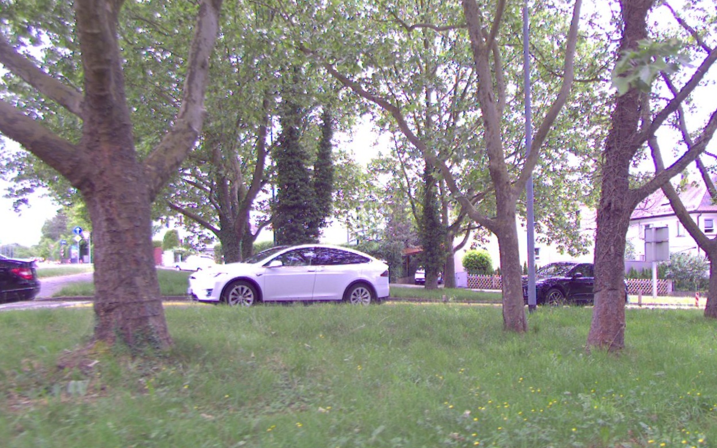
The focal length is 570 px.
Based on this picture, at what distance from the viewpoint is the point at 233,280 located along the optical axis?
1293 cm

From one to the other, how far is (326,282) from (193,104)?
23.3 ft

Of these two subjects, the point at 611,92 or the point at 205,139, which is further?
the point at 205,139

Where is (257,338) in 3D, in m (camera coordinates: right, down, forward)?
(-1.31, 1.45, 7.42)

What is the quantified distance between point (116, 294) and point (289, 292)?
7.41 meters

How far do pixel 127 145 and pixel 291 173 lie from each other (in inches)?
885

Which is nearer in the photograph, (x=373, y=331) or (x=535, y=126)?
(x=373, y=331)

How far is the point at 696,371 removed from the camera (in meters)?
5.98

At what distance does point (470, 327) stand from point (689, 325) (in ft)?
15.5

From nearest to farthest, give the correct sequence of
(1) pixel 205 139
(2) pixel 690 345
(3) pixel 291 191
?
(2) pixel 690 345 → (1) pixel 205 139 → (3) pixel 291 191

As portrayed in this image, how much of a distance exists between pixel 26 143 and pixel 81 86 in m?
0.76

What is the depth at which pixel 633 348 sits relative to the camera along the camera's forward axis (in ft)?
25.0

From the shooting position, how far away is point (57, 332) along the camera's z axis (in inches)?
299

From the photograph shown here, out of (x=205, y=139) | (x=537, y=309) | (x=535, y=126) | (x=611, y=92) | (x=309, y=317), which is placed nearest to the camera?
(x=611, y=92)

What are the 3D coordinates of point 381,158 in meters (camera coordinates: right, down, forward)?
(1.44, -3.82, 34.66)

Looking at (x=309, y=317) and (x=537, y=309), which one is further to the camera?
(x=537, y=309)

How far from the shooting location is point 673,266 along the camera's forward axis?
4177 cm

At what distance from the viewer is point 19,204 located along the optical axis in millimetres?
20626

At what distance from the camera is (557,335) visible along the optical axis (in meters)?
9.18

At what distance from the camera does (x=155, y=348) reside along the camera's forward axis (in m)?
6.18

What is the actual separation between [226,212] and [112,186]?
699 inches

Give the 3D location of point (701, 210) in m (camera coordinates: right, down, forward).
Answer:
(29.77, -1.16, 47.36)

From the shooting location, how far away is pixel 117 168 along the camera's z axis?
6297 mm
